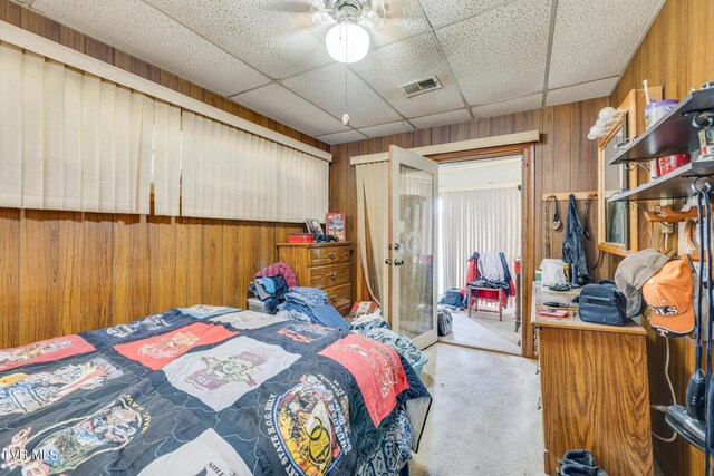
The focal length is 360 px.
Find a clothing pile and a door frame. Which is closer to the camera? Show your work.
Clothing pile: at (389, 338), depth ≈ 222.4 cm
Door frame: at (526, 229), depth ≈ 295.6 cm
Comparison: 222.4 < 295.6
Closer to the camera: clothing pile
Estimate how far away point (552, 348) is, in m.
1.76
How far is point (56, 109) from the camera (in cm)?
185.3
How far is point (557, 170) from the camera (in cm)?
283.9
